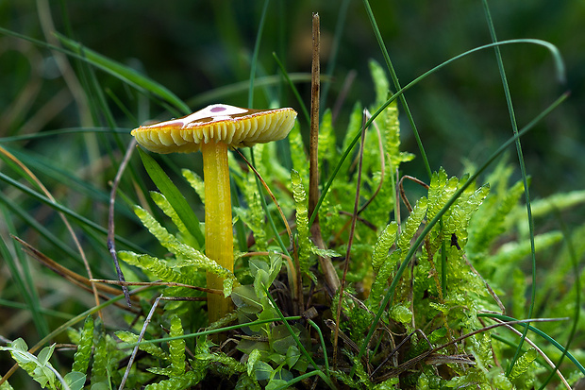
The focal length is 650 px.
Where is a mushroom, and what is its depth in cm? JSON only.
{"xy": [216, 170], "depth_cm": 15.5}
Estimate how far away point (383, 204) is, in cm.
17.7
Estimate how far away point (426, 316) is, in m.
0.155
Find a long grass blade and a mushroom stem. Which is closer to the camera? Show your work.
Long grass blade: pixel (443, 211), depth ~ 12.5 cm
Mushroom stem: pixel (218, 221), depth ~ 15.5 cm
Depths: 12.5 < 15.5
Answer: long grass blade
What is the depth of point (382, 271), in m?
0.146
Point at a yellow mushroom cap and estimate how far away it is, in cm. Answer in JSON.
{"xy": [216, 128], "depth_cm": 14.4}
